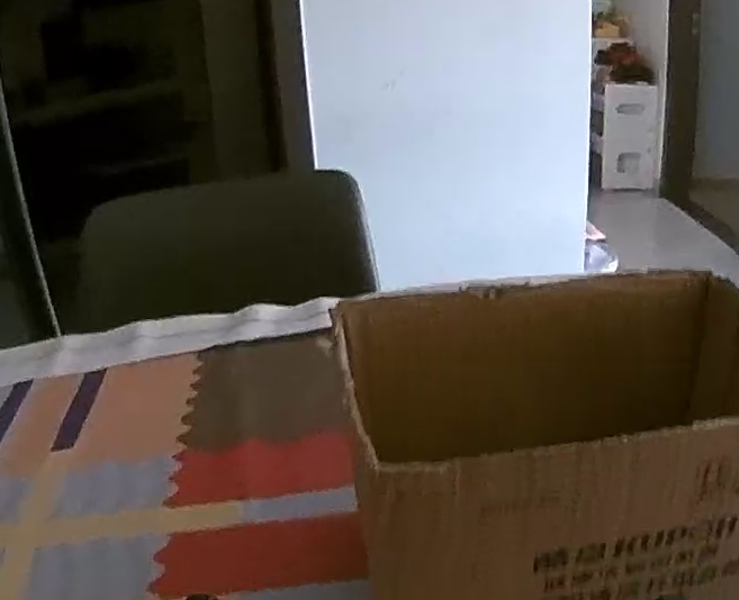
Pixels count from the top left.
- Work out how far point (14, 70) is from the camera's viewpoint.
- It's roughly 60 in from the lens.
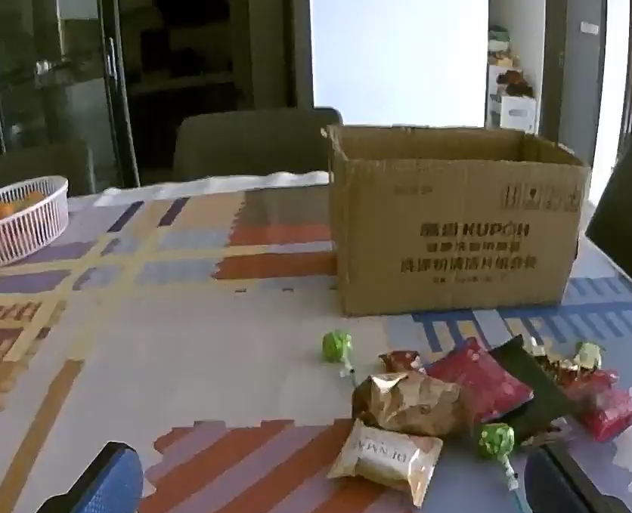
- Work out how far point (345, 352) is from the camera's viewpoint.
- It's roughly 14 in from the lens.
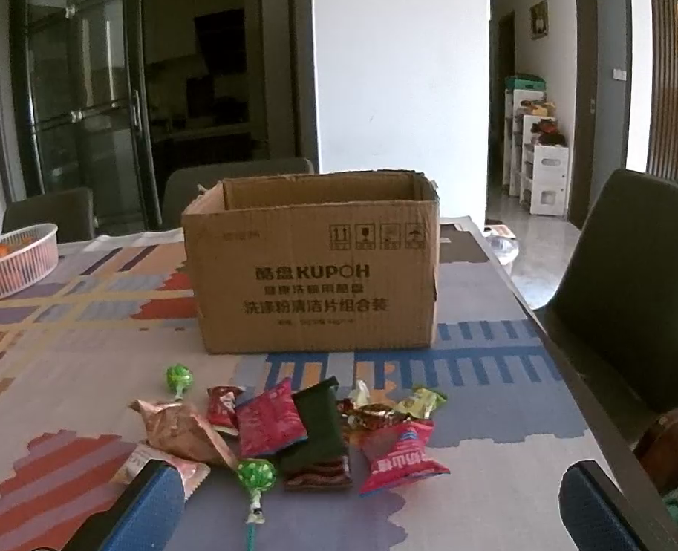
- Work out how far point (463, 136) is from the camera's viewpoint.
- It's roughly 60 in from the lens.
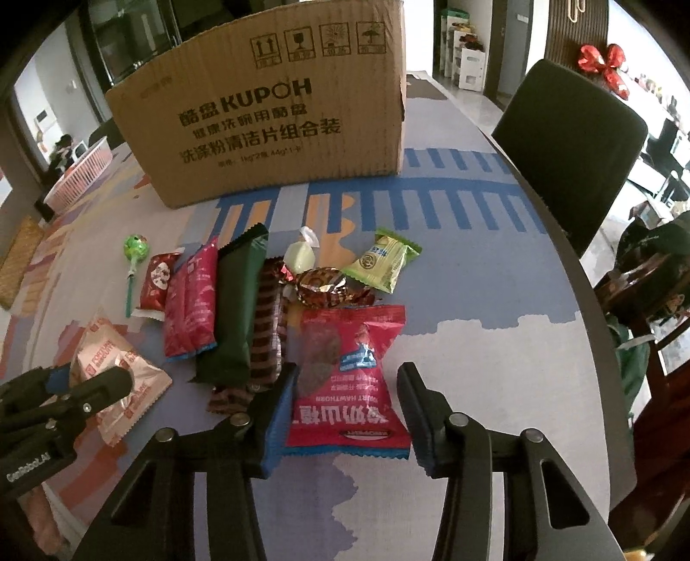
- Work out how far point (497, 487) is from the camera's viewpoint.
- It's roughly 4 in from the lens.
